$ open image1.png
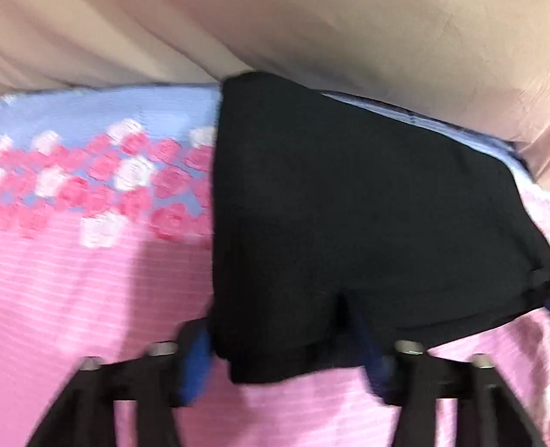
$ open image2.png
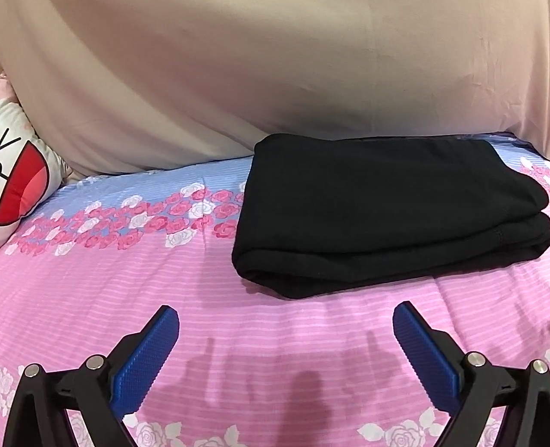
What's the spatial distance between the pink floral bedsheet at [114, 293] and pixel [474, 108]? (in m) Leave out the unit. 0.556
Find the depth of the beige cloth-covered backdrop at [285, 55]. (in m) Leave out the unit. 0.270
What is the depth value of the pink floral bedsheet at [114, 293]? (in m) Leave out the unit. 0.232
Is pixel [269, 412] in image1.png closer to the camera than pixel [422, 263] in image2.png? Yes
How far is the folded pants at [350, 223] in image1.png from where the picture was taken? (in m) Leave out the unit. 0.177
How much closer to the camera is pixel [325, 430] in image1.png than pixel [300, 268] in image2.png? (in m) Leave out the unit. 0.065
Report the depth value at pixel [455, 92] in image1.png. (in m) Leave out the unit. 0.206
